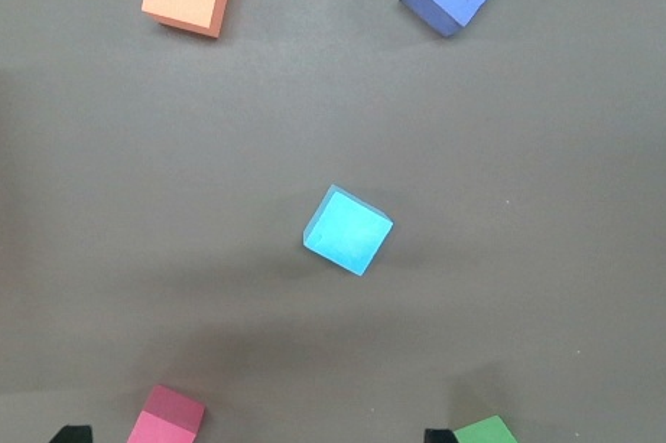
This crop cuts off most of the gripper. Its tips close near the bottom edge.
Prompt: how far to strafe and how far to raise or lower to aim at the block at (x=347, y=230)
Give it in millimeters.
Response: 56 right / 31 up

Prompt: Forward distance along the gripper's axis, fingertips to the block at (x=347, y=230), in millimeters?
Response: 350

